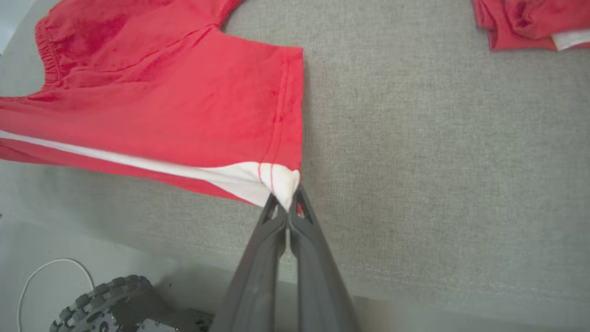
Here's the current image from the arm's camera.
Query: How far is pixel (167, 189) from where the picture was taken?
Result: 21.2 cm
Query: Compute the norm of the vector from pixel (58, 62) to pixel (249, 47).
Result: 23.4 cm
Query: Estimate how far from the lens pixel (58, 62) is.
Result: 24.2 cm
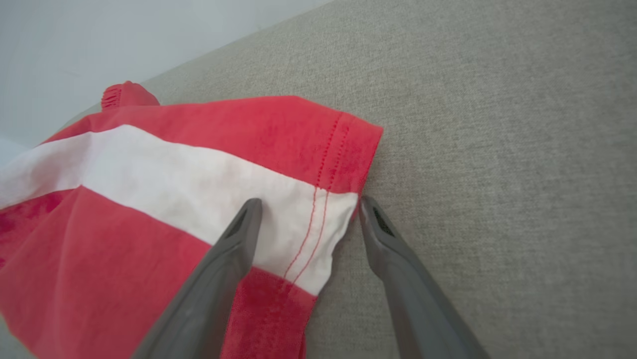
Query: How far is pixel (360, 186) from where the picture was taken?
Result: 10.4 cm
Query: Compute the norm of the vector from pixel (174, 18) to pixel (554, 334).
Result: 57.4 cm
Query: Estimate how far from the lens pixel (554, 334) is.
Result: 7.7 cm
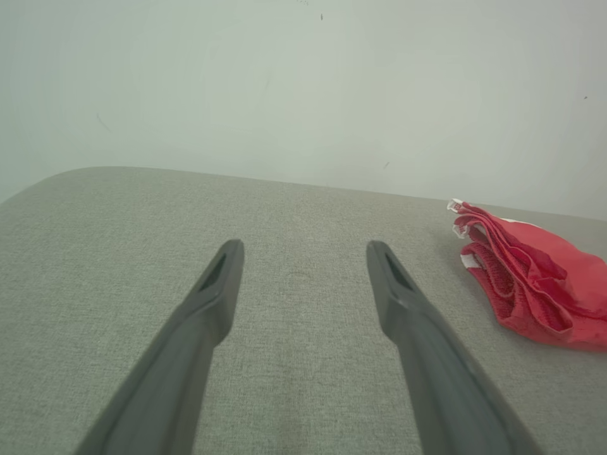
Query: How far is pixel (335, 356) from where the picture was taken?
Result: 21.6 cm
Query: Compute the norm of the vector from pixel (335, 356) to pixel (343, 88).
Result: 52.6 cm
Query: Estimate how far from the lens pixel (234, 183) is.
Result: 44.6 cm
